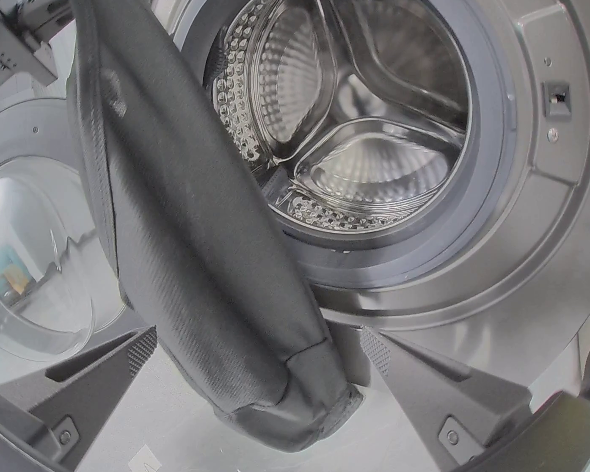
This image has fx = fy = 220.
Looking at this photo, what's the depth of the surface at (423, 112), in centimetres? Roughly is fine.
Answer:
33 cm.
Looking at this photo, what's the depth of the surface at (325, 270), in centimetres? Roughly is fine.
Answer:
25 cm.
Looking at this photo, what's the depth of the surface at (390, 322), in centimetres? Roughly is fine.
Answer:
24 cm.
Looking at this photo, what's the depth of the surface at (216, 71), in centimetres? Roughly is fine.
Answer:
21 cm.
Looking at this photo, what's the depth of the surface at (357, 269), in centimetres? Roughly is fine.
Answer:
23 cm.
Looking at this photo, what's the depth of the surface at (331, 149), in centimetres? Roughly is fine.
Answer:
46 cm.
